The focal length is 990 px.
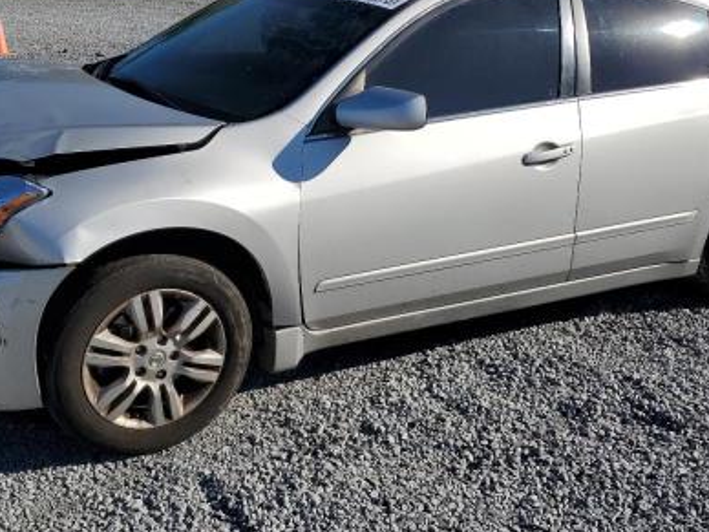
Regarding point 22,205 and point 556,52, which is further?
point 556,52

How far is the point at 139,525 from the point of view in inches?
119

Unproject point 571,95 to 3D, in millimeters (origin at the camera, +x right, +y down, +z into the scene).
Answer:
(907, -713, 4165)

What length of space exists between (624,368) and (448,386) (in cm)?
82

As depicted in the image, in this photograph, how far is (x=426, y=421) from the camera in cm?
375

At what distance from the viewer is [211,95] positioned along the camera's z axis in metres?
3.88

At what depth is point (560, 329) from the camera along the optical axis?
4.66 m

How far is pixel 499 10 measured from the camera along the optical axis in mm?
4081

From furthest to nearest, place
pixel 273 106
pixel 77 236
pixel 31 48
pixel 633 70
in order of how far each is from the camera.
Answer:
pixel 31 48 > pixel 633 70 > pixel 273 106 > pixel 77 236

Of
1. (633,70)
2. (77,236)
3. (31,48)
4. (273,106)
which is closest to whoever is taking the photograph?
(77,236)

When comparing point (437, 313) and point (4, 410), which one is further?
point (437, 313)

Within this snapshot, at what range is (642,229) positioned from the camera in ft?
14.6

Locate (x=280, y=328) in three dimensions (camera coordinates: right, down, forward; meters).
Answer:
(-0.27, 0.23, 3.61)

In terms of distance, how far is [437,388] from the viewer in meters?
4.01

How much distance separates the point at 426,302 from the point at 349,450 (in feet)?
2.37

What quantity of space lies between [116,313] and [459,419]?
1370 millimetres

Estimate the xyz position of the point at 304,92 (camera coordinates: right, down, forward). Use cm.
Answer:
(-19, -64, 363)

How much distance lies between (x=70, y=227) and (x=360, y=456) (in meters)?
1.28

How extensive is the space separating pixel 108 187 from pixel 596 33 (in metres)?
2.28

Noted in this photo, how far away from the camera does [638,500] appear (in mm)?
3331

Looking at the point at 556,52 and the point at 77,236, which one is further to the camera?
the point at 556,52

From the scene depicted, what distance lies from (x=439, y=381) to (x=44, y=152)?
1817mm

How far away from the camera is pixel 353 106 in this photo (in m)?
3.51
